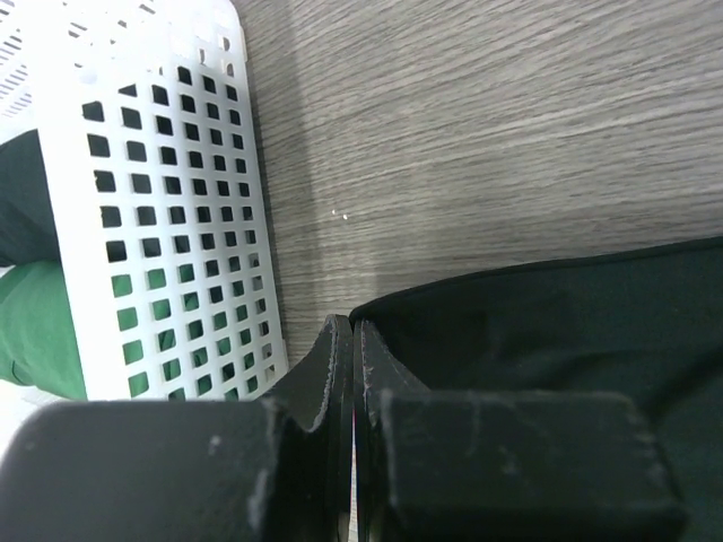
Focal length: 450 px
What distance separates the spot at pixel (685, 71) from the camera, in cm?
12.0 cm.
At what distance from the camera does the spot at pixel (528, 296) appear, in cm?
15.8 cm.
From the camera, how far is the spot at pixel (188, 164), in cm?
16.3 cm.
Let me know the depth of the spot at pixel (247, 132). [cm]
20.0 cm.
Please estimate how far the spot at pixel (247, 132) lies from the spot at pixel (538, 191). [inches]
5.0 in.
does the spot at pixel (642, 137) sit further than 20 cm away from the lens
Nope.
